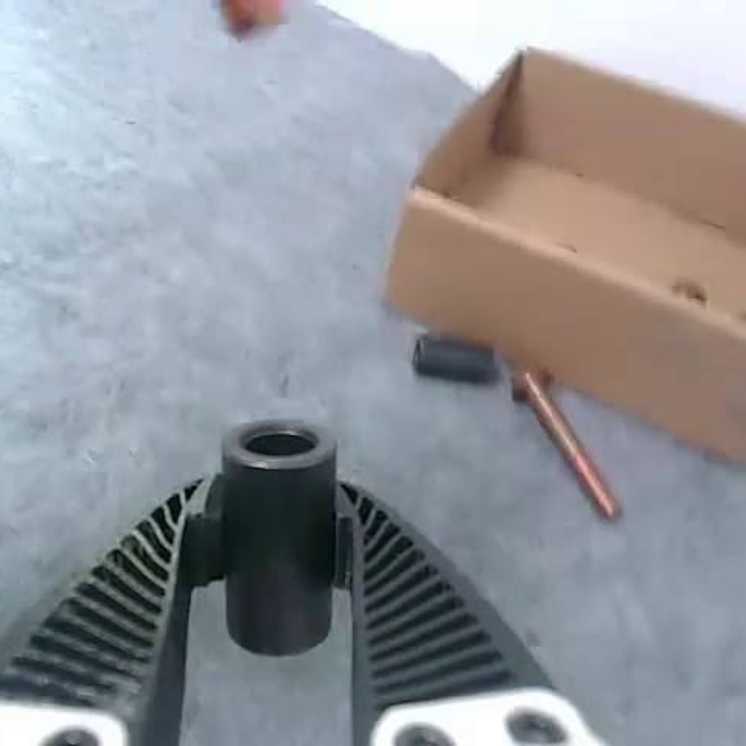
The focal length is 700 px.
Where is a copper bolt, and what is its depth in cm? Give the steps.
Position in the image: (529, 384)
Edge pixels: (517, 371), (615, 519)
Span in the image = sqrt((615 - 517)^2 + (519 - 371)^2) = 178 px
Real span: about 7.6 cm
Depth = focal length * real span / span in the image = 700 * 7.6 / 178 = 29.9 cm
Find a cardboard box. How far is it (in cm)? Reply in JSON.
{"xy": [602, 226], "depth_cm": 42.4}
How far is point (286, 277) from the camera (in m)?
0.36
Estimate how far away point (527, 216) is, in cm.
42.1
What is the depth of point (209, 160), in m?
0.42
